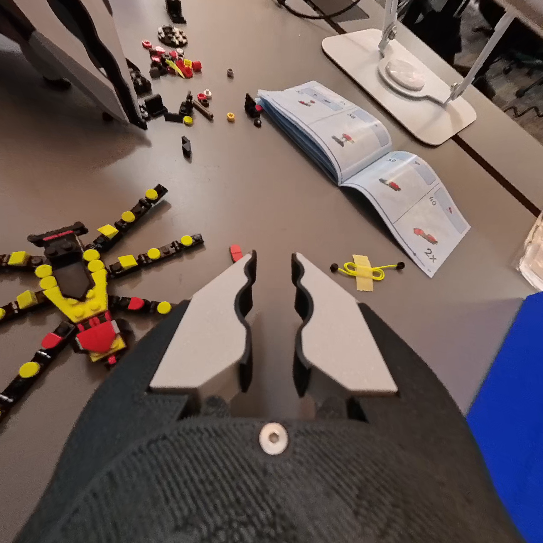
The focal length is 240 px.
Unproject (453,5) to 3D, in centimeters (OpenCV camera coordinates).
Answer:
(99.5, -144.6, 129.5)

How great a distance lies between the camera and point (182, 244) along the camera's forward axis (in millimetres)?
177

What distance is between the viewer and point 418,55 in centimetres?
40.5

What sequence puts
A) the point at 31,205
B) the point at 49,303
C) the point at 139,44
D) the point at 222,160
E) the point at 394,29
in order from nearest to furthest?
the point at 49,303, the point at 31,205, the point at 222,160, the point at 139,44, the point at 394,29

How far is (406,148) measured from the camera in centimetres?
29.7

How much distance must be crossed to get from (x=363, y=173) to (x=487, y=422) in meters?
0.23

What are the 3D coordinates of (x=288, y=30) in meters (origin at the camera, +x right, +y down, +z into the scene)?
(0.024, -0.341, 0.340)

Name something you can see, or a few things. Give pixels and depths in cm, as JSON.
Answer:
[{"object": "open instruction booklet", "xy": [344, 139], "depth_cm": 24.6}, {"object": "blue bin", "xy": [518, 389], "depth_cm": 16.1}]

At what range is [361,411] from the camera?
6.0 cm

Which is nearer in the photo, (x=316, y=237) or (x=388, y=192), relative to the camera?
(x=316, y=237)

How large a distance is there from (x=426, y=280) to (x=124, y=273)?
0.26 meters

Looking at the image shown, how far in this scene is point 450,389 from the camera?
0.18 m

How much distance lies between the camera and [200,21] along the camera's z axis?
302 mm

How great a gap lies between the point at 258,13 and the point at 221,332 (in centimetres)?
46.3

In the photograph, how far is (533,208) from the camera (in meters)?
0.31

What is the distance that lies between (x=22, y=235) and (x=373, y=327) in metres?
0.22

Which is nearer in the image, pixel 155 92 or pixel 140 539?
pixel 140 539

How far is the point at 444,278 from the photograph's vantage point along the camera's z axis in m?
0.23
